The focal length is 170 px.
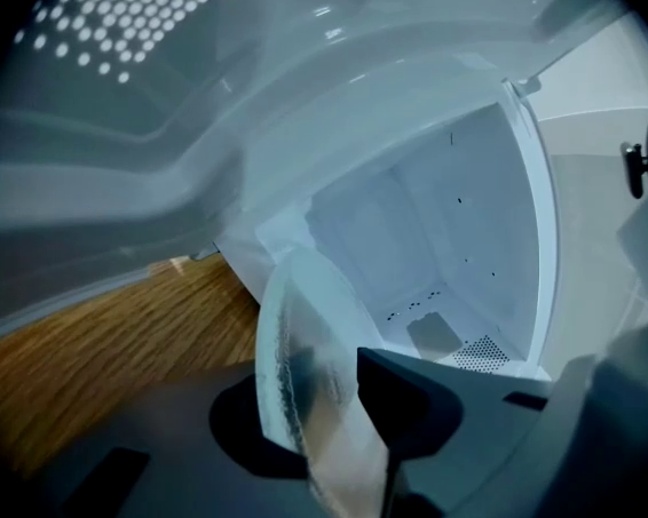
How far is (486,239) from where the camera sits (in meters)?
0.171

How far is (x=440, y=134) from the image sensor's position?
126 mm

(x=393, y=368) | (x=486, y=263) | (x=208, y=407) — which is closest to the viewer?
(x=208, y=407)

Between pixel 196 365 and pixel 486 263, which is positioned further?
pixel 486 263

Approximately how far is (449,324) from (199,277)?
34.6cm

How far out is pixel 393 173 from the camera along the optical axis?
28.2cm

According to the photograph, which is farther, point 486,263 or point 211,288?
point 486,263

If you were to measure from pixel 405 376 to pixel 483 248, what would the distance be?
0.755 feet

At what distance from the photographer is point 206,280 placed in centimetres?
9.9

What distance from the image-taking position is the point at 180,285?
0.080 m

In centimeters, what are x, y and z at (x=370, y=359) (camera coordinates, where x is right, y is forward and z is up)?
(2.4, 7.9, -5.2)

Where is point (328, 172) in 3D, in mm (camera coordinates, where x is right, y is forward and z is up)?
(2, 80, 43)

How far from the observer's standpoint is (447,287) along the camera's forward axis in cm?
31.6

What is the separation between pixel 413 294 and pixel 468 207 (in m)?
0.236

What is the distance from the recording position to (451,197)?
19.2cm

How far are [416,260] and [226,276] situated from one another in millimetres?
341

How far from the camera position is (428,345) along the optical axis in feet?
0.776
